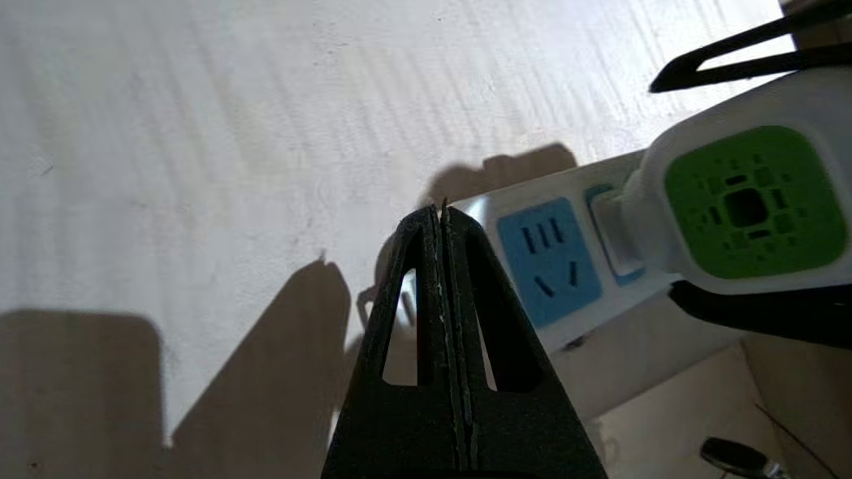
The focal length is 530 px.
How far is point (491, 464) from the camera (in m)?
0.07
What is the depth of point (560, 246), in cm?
16.2
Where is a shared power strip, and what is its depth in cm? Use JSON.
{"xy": [576, 287], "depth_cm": 16.2}
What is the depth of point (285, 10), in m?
0.18
